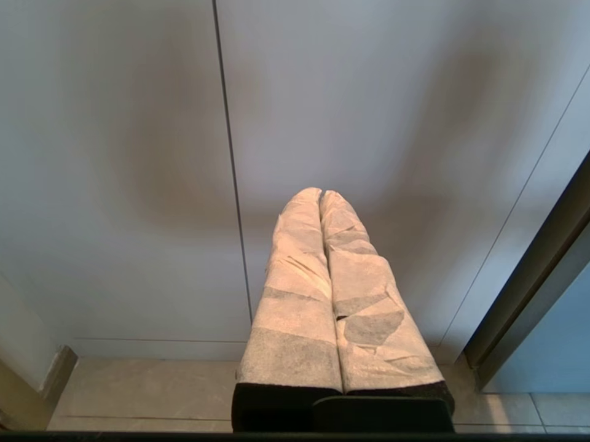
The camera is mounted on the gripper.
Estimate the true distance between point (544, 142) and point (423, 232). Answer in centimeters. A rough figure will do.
Roughly 23 cm

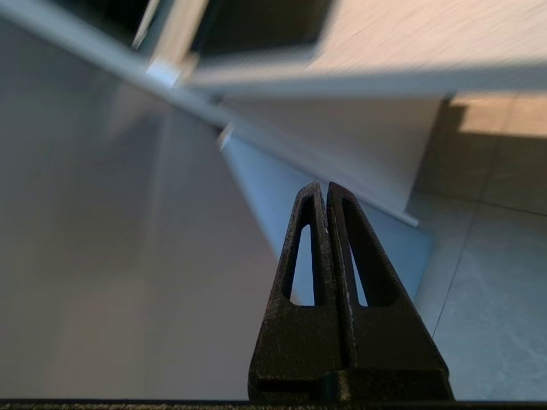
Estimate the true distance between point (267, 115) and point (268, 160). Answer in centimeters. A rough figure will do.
Roughly 9 cm

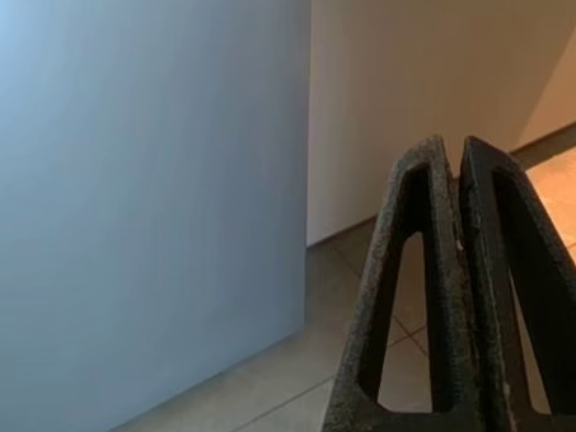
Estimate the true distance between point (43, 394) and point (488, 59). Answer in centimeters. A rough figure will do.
Roughly 72 cm

